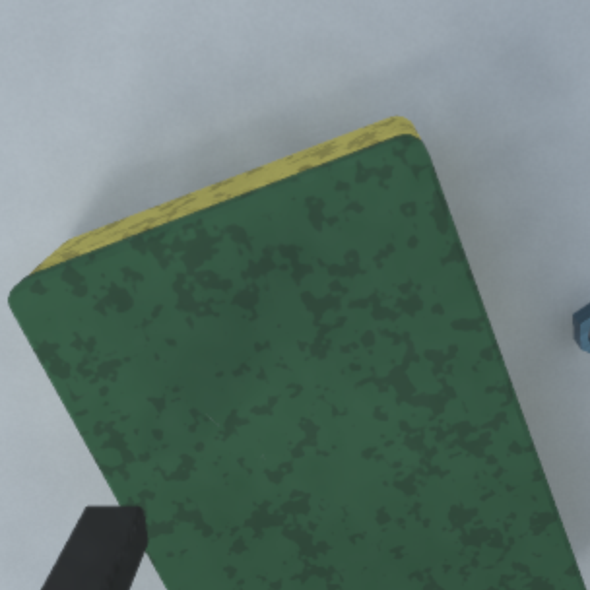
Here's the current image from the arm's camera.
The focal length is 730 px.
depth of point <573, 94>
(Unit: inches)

5.0 inches

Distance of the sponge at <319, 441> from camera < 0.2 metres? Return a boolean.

true

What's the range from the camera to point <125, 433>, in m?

0.130 metres

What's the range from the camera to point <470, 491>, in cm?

13.1 centimetres

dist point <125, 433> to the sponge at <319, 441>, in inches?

1.3 inches

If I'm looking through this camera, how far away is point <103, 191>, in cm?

14.0 centimetres

